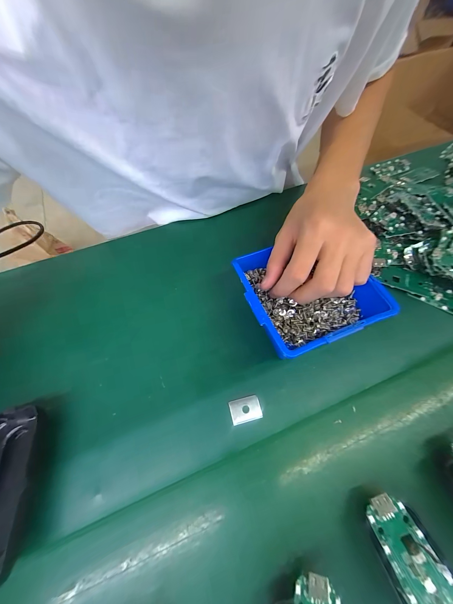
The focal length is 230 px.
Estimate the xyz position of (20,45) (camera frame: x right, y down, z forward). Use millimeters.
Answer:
(-119, -148, 134)

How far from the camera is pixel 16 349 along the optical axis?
0.265 meters

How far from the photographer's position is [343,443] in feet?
0.684

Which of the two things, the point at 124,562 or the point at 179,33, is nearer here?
the point at 179,33

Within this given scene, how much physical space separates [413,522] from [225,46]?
0.343 meters

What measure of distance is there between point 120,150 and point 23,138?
0.068 metres

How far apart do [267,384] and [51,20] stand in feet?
0.935

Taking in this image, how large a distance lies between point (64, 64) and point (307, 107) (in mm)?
187

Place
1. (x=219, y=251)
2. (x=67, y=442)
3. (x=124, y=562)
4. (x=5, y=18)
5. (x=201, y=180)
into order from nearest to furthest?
(x=5, y=18)
(x=124, y=562)
(x=67, y=442)
(x=201, y=180)
(x=219, y=251)

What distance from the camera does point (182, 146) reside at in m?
0.207

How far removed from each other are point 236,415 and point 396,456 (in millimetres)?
146

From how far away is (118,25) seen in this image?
13.1 centimetres

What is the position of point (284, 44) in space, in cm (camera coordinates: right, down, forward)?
(3.8, -17.1, 15.4)

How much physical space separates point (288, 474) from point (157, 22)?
32.9 cm

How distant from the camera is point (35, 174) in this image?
0.205 metres

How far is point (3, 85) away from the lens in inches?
5.83

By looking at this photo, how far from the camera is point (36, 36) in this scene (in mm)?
131

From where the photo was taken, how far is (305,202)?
0.230m

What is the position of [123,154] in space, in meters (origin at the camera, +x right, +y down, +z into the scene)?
(-0.092, -0.132, 0.207)

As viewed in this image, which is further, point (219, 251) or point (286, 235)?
point (219, 251)

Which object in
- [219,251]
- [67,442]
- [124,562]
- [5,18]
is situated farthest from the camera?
[219,251]

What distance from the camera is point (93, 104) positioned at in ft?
0.545

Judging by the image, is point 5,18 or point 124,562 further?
point 124,562
